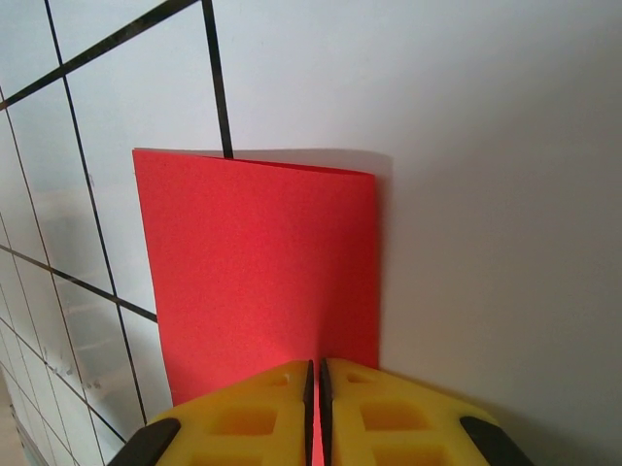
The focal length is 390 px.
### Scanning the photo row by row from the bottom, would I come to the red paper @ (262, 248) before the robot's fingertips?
No

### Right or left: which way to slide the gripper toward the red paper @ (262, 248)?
Left

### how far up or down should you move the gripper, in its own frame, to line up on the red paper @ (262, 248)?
Up 0.028 m

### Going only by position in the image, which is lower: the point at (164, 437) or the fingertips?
The point at (164, 437)

